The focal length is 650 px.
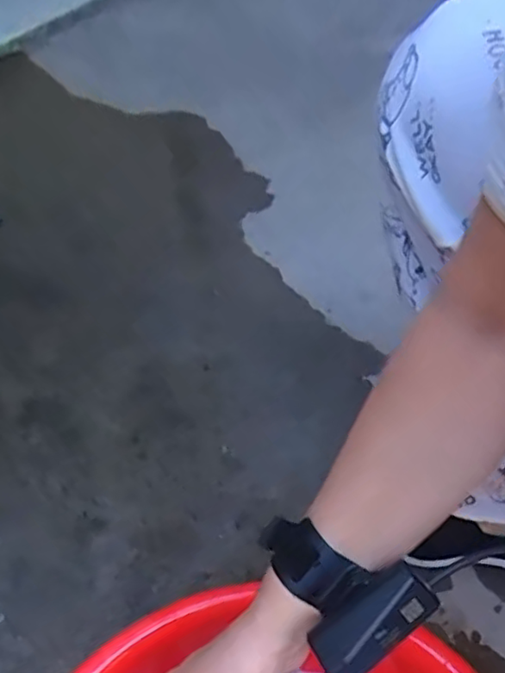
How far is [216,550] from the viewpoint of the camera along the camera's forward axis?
2.082 ft

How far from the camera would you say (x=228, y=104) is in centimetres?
122.7

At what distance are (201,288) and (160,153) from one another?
0.34 metres

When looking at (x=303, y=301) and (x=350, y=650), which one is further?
(x=303, y=301)

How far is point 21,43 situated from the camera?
4.356ft

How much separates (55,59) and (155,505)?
36.19 inches

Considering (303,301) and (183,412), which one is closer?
(183,412)

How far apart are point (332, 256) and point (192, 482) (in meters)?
0.40

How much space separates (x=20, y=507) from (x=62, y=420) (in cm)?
10.9

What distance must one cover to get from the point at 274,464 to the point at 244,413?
8.3cm

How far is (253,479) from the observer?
2.275ft

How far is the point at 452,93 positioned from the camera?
386 millimetres

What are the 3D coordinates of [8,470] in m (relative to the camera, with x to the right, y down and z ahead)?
(-0.270, 0.152, 0.722)

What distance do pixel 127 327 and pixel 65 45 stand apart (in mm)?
692

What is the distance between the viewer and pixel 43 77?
124.5cm

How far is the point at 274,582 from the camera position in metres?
0.35

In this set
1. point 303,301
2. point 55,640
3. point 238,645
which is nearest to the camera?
point 238,645

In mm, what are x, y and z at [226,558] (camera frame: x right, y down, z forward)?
(-27, 224, 624)

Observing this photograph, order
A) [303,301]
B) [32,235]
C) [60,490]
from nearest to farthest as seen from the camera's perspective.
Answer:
[60,490], [303,301], [32,235]

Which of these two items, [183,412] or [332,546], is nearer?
[332,546]

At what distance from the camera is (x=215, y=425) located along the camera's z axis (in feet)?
2.46

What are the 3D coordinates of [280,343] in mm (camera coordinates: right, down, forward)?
(37, 14, 845)

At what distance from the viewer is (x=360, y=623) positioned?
12.29 inches
